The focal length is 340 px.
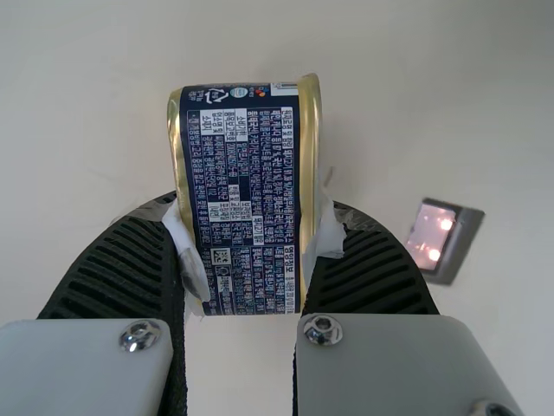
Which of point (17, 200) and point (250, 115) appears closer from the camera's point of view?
point (250, 115)

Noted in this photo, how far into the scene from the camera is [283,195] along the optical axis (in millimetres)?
103

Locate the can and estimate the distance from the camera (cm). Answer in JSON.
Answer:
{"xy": [247, 165], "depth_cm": 10.0}

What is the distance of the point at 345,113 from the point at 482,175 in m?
0.105

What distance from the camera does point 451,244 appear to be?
238mm

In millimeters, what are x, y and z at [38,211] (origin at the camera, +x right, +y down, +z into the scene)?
(-137, 3, 193)

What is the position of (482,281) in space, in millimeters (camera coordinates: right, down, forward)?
(154, 55, 252)

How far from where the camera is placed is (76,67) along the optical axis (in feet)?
0.563

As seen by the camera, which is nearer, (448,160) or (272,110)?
(272,110)

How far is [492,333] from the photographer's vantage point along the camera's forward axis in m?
0.271

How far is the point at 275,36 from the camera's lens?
18.0cm

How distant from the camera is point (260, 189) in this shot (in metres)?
0.103

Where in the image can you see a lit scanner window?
[432,237]

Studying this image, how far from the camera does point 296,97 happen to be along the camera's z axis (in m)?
0.095

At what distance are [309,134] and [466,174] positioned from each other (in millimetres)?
169

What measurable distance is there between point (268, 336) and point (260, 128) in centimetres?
18.8

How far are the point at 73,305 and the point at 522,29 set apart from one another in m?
0.256

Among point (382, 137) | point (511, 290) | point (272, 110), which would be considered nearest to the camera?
point (272, 110)

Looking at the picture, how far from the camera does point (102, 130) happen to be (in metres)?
0.183
